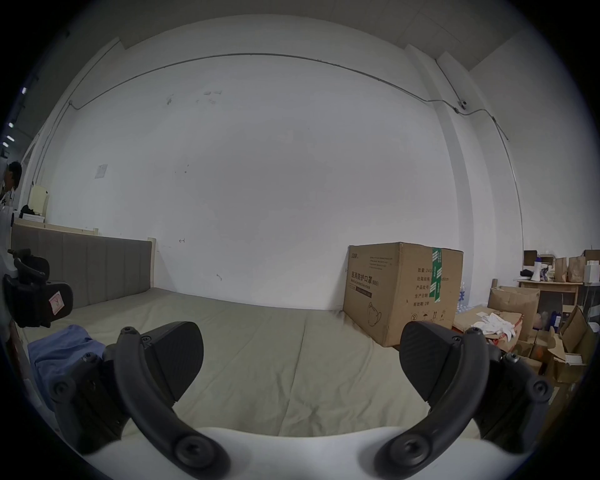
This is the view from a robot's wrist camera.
is the camera less than 300 cm away from the surface at (369, 122)
Yes or no?

yes

Tell me how far into the scene the surface at (301, 89) sits, measured from the camera. Use cm. Just the number.

135

Tell me the distance between the camera and the surface at (327, 184). Use cm. Just the number.

131

